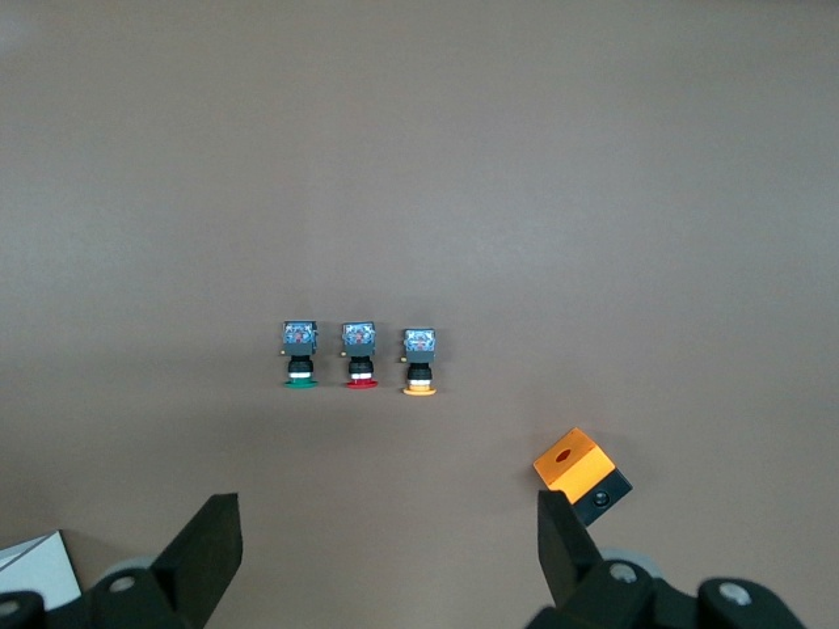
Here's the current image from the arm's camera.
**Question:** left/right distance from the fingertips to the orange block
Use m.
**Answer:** 0.182 metres right.

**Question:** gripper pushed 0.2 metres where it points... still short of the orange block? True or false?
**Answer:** True.

